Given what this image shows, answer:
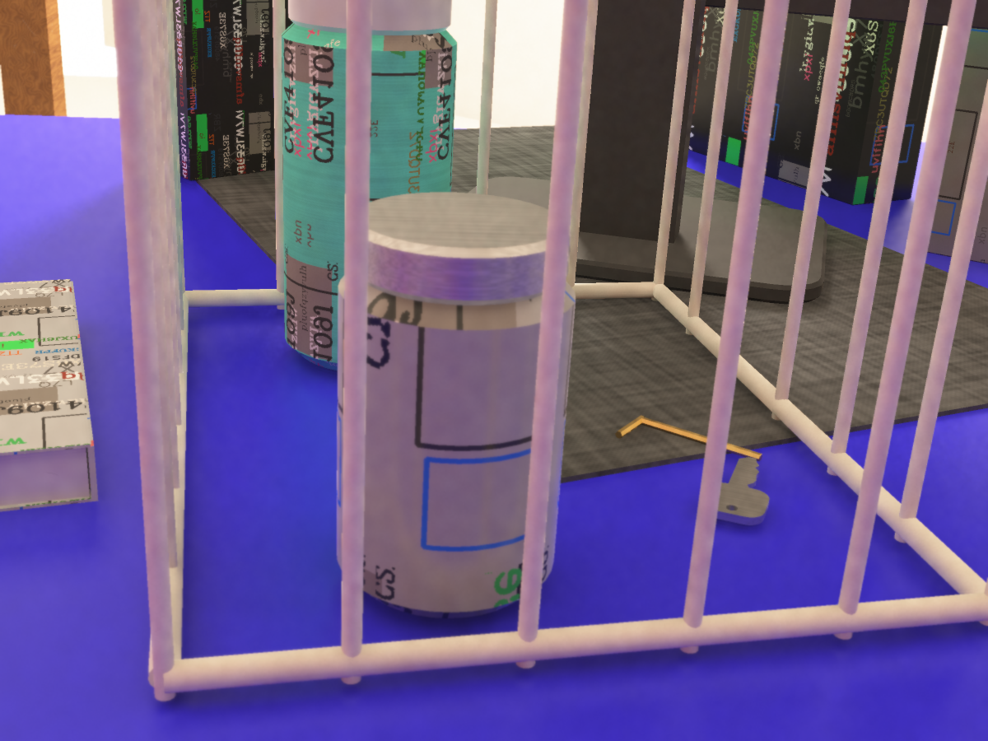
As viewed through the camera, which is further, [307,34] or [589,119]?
[589,119]

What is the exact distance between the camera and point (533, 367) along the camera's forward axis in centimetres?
31.8

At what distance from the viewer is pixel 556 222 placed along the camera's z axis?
27.9 cm

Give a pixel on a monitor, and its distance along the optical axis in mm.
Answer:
(641, 151), 665 mm

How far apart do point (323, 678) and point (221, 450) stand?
14.7cm

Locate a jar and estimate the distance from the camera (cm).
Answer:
(452, 400), 31.3 cm

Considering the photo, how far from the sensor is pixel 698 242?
55.6 centimetres

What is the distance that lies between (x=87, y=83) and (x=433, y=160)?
15.633 ft

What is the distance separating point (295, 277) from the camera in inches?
19.64

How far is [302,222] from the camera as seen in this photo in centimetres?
48.6

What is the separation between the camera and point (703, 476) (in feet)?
1.040

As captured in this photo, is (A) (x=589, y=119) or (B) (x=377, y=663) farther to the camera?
(A) (x=589, y=119)

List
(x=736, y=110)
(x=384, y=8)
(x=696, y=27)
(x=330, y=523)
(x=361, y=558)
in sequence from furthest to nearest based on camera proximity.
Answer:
(x=736, y=110) → (x=696, y=27) → (x=384, y=8) → (x=330, y=523) → (x=361, y=558)

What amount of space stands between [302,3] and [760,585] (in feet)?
0.880

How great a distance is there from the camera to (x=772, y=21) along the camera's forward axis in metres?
0.272

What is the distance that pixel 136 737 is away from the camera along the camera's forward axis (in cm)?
29.5

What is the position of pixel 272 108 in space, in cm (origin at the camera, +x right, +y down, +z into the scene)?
(-14.7, -17.4, 81.1)

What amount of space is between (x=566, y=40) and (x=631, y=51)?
0.400 meters

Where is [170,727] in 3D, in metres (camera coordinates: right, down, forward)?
(-0.079, 0.087, 0.299)
